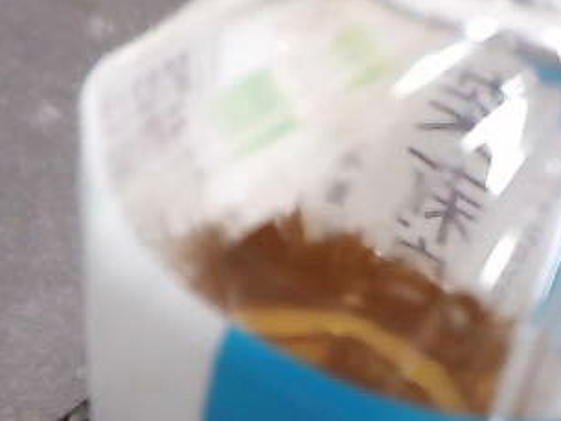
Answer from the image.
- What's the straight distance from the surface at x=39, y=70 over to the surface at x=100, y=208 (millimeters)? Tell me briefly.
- The distance is about 109 mm.
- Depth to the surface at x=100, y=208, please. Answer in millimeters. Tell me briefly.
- About 330 mm.
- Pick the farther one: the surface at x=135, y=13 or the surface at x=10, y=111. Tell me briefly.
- The surface at x=135, y=13, by depth.
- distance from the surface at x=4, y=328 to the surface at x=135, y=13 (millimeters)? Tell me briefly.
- 209 mm
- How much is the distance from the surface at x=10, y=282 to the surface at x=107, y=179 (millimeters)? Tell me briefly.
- 57 mm
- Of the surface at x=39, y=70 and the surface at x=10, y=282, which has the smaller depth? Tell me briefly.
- The surface at x=10, y=282, I think.
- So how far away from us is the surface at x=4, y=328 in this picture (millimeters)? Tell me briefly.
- About 299 mm.
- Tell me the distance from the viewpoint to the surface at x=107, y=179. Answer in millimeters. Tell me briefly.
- Approximately 341 mm.
